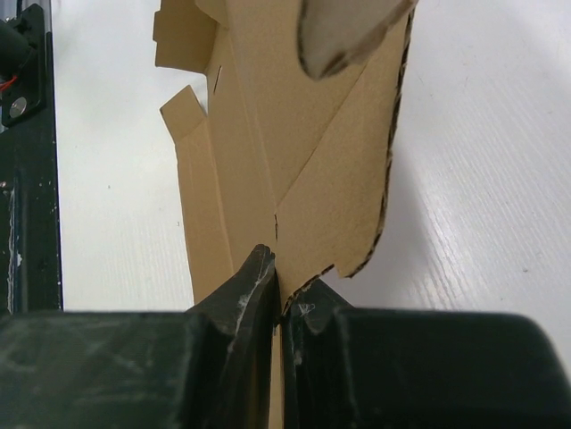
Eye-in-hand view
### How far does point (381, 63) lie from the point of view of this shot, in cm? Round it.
7cm

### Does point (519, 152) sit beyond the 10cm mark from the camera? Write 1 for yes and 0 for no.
1

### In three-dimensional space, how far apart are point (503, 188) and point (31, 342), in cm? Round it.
27cm

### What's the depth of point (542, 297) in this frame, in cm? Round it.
21cm

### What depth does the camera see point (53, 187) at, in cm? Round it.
39cm

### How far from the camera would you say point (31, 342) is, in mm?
32mm

